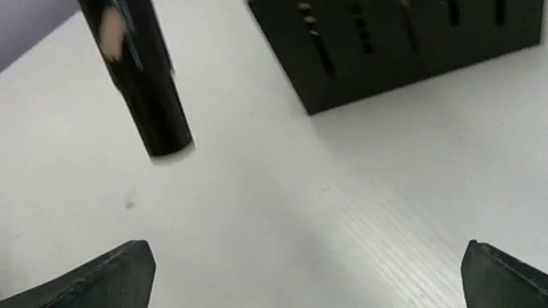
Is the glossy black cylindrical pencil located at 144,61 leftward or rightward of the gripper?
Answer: left
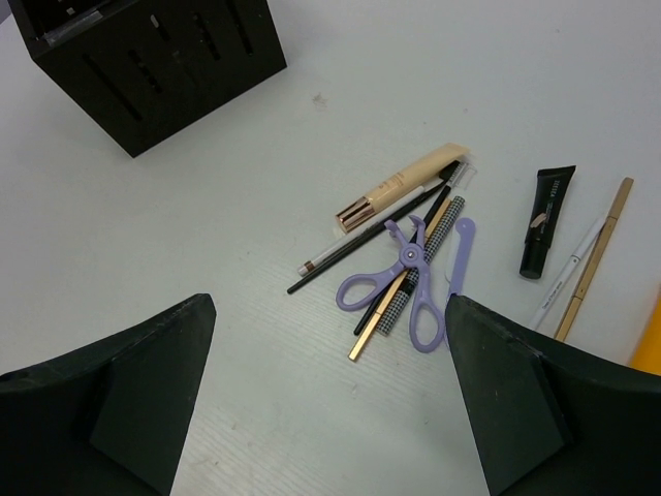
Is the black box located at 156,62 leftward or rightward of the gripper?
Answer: left
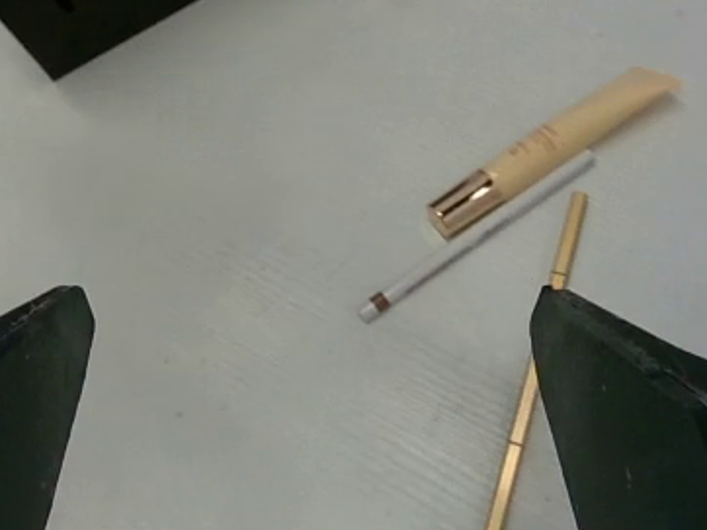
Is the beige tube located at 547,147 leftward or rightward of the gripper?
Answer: right
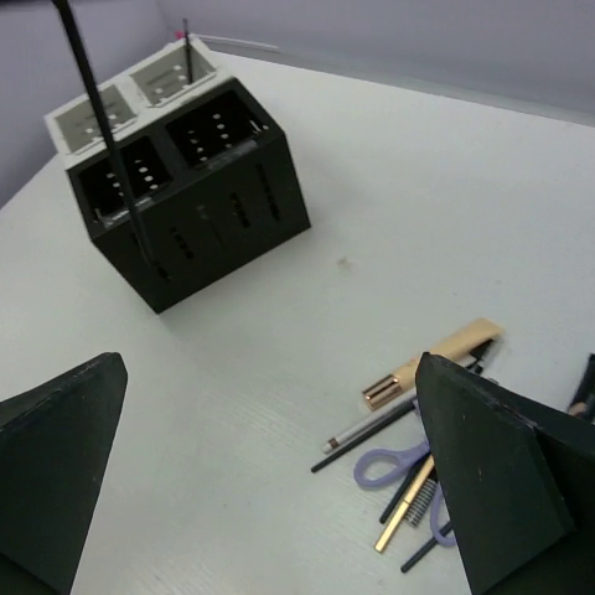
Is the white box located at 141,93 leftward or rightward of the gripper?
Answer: left
